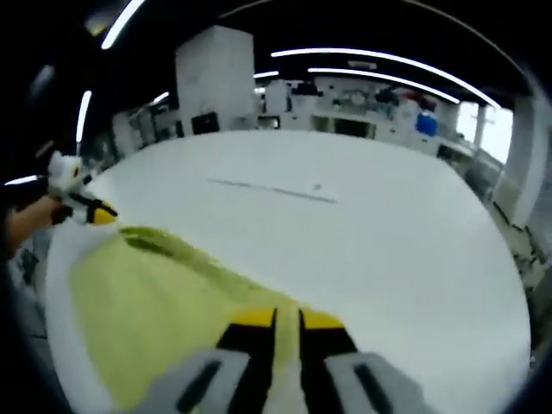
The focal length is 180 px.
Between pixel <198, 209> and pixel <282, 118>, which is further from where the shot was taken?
That would be pixel <282, 118>.
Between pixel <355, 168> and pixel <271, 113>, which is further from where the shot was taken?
That would be pixel <271, 113>.
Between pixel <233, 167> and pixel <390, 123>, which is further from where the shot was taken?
That would be pixel <390, 123>.
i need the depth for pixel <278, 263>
It's about 19.3 cm away.
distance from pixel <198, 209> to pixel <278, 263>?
approx 18.6 cm
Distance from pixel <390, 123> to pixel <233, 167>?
That's roughly 192.5 cm.
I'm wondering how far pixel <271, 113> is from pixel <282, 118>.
Roughly 18.6 cm.
